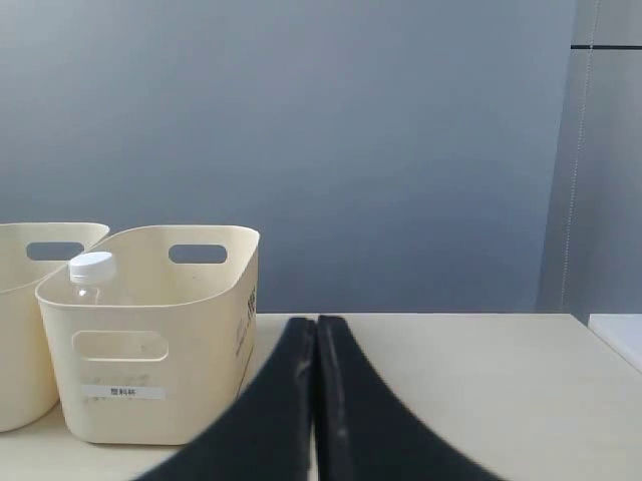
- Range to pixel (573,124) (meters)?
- 0.893 m
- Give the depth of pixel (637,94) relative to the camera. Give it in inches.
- 34.3 in
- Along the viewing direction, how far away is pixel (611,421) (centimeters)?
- 48.2 cm
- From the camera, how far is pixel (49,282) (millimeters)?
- 460 mm
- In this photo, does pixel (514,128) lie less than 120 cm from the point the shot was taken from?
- yes
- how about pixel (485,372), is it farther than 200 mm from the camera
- yes
